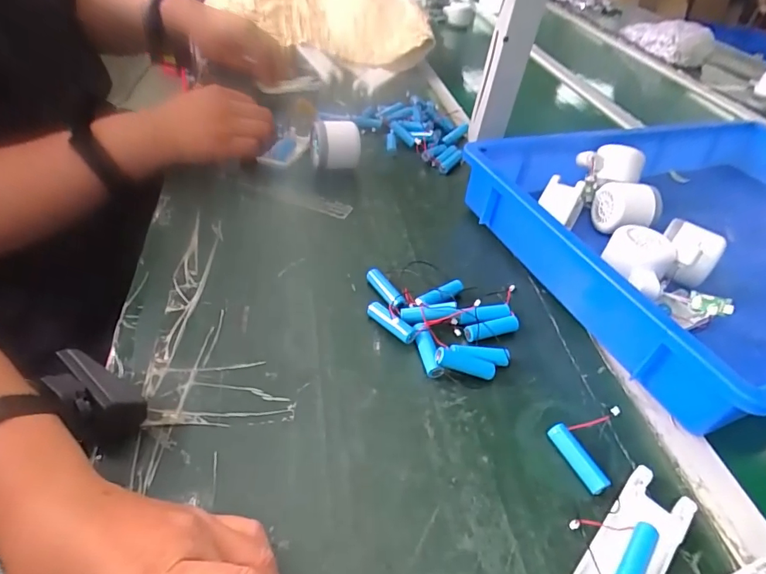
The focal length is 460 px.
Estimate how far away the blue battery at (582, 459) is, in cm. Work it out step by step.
Edge pixels: (552, 426), (603, 491)
Real size ≈ 5.8 cm
Size in pixels = √((603 − 552)² + (491 − 426)²) = 83 px
Depth = focal length × real size / size in pixels = 460 × 5.8 / 83 = 32.1 cm
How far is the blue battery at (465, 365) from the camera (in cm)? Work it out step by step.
Edge pixels: (435, 354), (495, 372)
Real size ≈ 5.0 cm
Size in pixels = √((495 − 435)² + (372 − 354)²) = 63 px
Depth = focal length × real size / size in pixels = 460 × 5.0 / 63 = 36.5 cm
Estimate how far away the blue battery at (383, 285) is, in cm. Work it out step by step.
Edge pixels: (368, 270), (401, 306)
Real size ≈ 4.6 cm
Size in pixels = √((401 − 368)² + (306 − 270)²) = 49 px
Depth = focal length × real size / size in pixels = 460 × 4.6 / 49 = 43.2 cm
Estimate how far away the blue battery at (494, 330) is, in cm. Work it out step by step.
Edge pixels: (464, 336), (518, 321)
Real size ≈ 5.1 cm
Size in pixels = √((518 − 464)² + (336 − 321)²) = 56 px
Depth = focal length × real size / size in pixels = 460 × 5.1 / 56 = 41.9 cm
